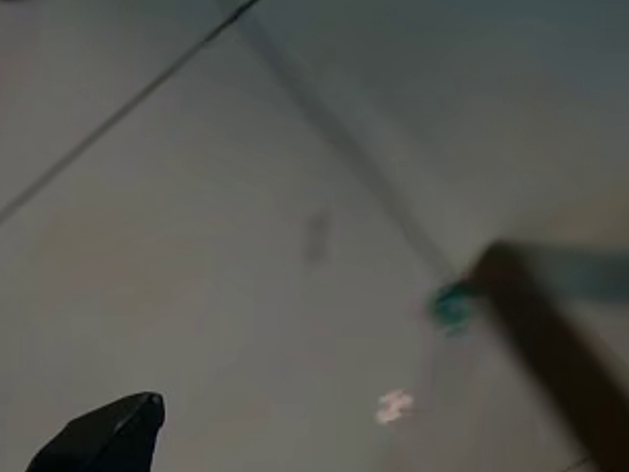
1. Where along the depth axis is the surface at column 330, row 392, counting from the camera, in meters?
about 0.752 meters
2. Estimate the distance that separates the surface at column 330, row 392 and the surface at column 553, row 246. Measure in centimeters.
about 23.9 centimeters
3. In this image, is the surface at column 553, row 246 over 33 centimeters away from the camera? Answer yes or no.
yes
